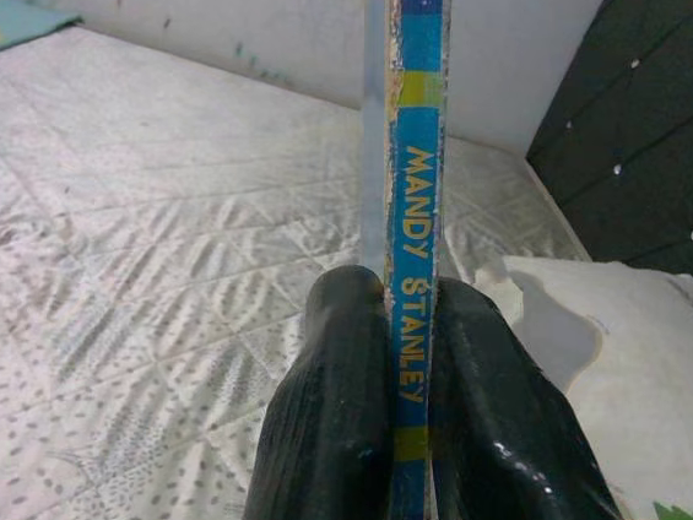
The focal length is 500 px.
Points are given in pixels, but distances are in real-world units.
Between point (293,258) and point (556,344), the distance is 15.1 inches.
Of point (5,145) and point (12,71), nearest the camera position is point (5,145).
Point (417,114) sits 2.9 inches from the camera.
